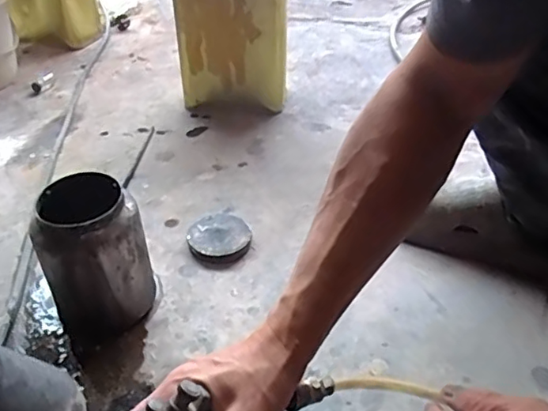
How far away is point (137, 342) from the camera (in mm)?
553

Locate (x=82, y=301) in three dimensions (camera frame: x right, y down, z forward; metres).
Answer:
(-0.184, 0.092, 0.531)

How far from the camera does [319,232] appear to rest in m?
0.423

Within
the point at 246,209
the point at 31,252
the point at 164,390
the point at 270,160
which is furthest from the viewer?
the point at 270,160

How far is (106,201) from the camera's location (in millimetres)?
507

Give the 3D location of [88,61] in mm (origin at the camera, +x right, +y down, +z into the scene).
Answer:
(-363, -282, 1077)

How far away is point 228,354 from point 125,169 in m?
0.446

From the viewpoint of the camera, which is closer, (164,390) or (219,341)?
(164,390)

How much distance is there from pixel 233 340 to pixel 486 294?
279 mm

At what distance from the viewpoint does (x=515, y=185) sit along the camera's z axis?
0.572 metres

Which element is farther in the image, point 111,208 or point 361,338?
point 361,338

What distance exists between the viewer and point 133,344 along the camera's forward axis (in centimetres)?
55.2

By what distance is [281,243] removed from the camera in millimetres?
666

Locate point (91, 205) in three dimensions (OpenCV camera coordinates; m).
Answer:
(-0.167, 0.000, 0.503)

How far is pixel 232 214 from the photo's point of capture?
2.326 ft

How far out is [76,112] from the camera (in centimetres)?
91.9

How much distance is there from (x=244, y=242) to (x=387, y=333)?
194 millimetres

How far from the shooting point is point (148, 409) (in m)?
0.356

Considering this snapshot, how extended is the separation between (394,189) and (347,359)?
0.207 meters

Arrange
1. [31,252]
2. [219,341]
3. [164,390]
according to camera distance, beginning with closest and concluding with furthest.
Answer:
[164,390] < [219,341] < [31,252]

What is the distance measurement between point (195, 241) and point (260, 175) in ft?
0.582

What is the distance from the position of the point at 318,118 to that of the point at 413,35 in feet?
0.604

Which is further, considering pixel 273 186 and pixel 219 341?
pixel 273 186
